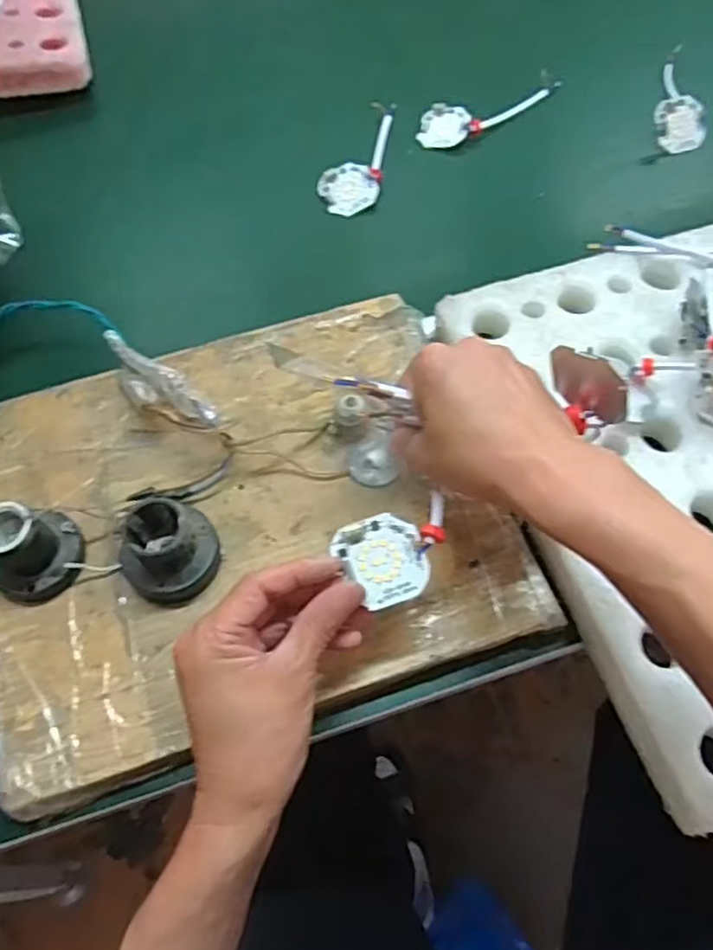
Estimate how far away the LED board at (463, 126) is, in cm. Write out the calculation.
Edge pixels: (420, 118), (552, 94)
Real size ≈ 13.4 cm
Size in pixels = √((552 − 420)² + (118 − 94)²) = 134 px
Focal length ≈ 680 px
Distance = focal length × real size ÷ size in pixels = 680 × 13.4 ÷ 134 = 68.0 cm
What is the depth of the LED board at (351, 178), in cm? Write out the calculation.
Edge pixels: (394, 108), (322, 202)
Real size ≈ 11.4 cm
Size in pixels = √((394 − 322)² + (202 − 108)²) = 118 px
Distance = focal length × real size ÷ size in pixels = 680 × 11.4 ÷ 118 = 65.7 cm
